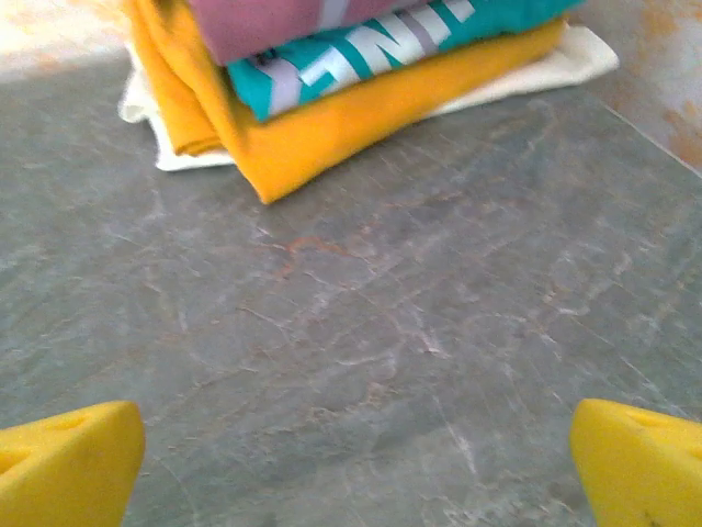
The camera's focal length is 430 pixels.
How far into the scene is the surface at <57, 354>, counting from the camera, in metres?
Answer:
It's roughly 0.178 metres from the lens.
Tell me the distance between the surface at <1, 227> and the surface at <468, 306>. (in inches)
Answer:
The distance is about 9.8 inches.
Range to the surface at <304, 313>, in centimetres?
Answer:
18.3 centimetres from the camera.
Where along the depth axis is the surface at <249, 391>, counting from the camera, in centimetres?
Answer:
16.3 centimetres, roughly.
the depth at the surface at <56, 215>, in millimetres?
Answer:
About 234 millimetres from the camera.
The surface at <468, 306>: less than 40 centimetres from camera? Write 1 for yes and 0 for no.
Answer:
1
